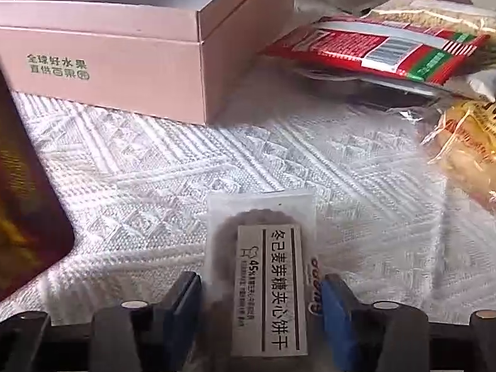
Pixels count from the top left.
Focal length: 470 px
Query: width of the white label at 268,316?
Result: 21 mm.
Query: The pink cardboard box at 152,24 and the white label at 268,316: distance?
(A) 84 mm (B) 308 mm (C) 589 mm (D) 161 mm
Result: (D)
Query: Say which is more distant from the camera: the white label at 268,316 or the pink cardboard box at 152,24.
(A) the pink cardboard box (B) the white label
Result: (A)
